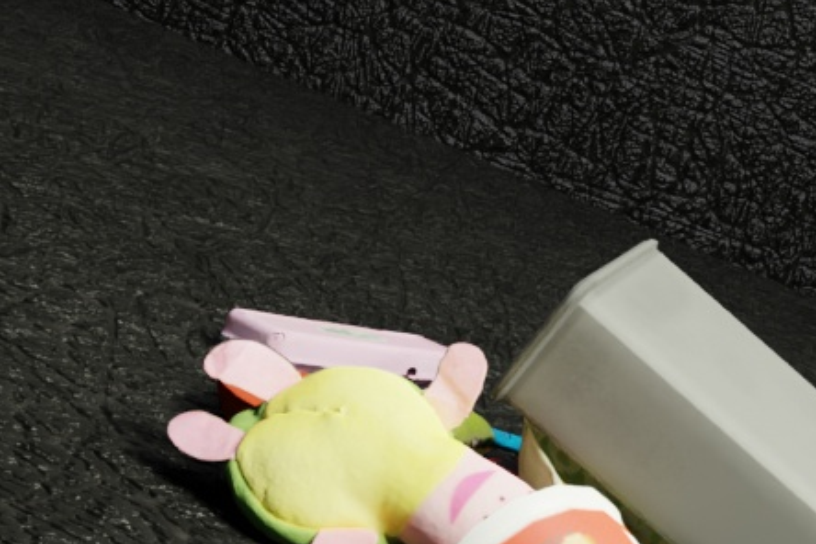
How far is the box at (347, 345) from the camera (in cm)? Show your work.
Edges: (222, 331), (439, 364)
True span ≈ 16.9 cm
Span in the image = sqrt((439 - 222)^2 + (364 - 331)^2) = 219 px
Focal length ≈ 1690 px
Distance = focal length * true span / span in the image = 1690 * 16.9 / 219 = 130.4 cm
